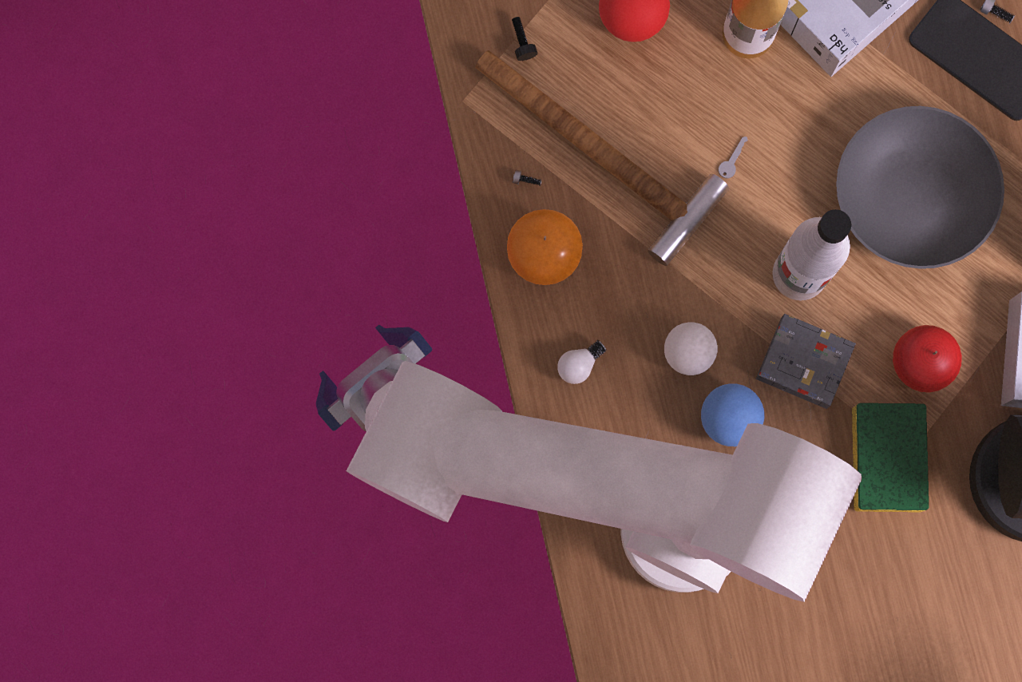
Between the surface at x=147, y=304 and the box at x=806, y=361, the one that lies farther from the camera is the surface at x=147, y=304.
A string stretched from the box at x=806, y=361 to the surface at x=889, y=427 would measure 0.11 m.
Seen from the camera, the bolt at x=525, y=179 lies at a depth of 1.97 m.
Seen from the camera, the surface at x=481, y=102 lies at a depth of 1.99 m.
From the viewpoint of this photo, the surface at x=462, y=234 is 2.80 m away.
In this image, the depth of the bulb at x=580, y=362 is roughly 1.91 m.
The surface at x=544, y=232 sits 1.89 m from the camera.
